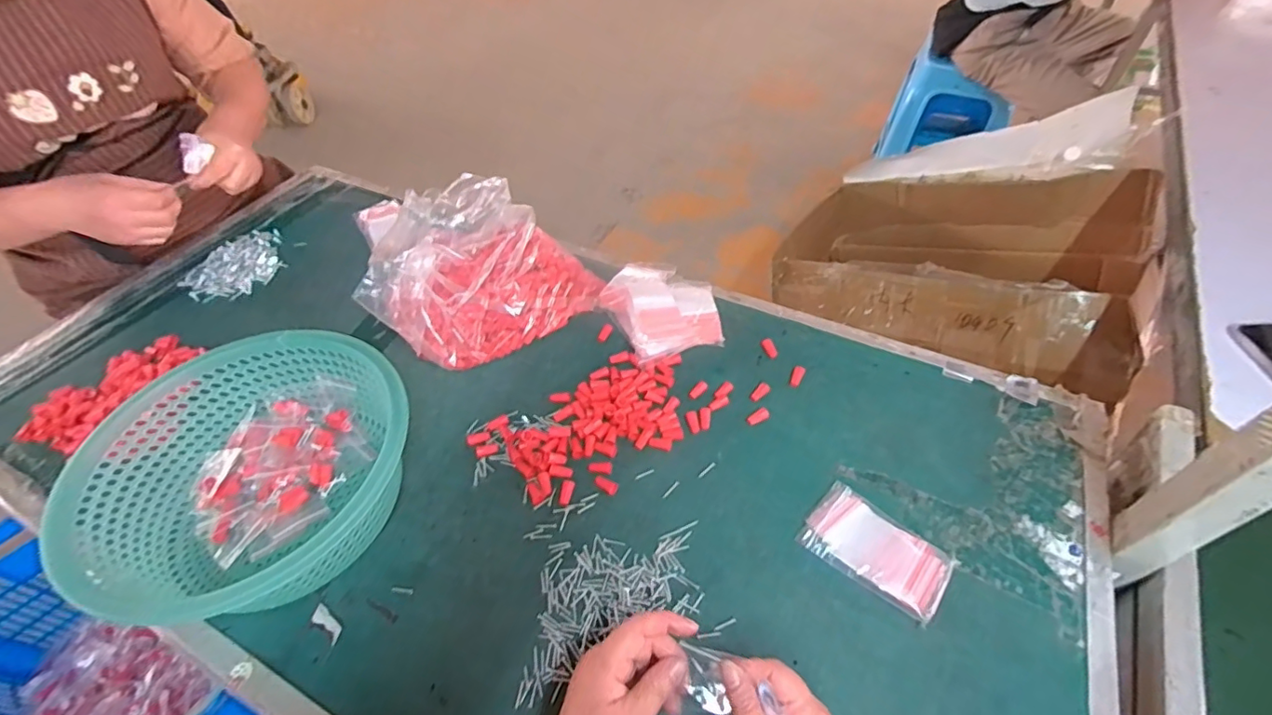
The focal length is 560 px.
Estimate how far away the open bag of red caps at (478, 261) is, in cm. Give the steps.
Opposite edges: (380, 202), (520, 347)
True size ~ 25.4 cm
Size in pixels = sqrt((520 - 380)**2 + (347 - 202)**2) = 202 px
Distance = focal length * true size / size in pixels = 560 * 25.4 / 202 = 70.4 cm
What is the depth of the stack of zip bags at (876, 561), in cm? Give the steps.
Opposite edges: (813, 509), (942, 596)
True size ~ 13.8 cm
Size in pixels = sqrt((942 - 813)**2 + (596 - 509)**2) = 156 px
Distance = focal length * true size / size in pixels = 560 * 13.8 / 156 = 49.5 cm
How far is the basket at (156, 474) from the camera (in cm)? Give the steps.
Opposite edges: (39, 546), (408, 423)
True size ~ 37.0 cm
Size in pixels = sqrt((408 - 39)**2 + (546 - 423)**2) = 389 px
Distance = focal length * true size / size in pixels = 560 * 37.0 / 389 = 53.3 cm
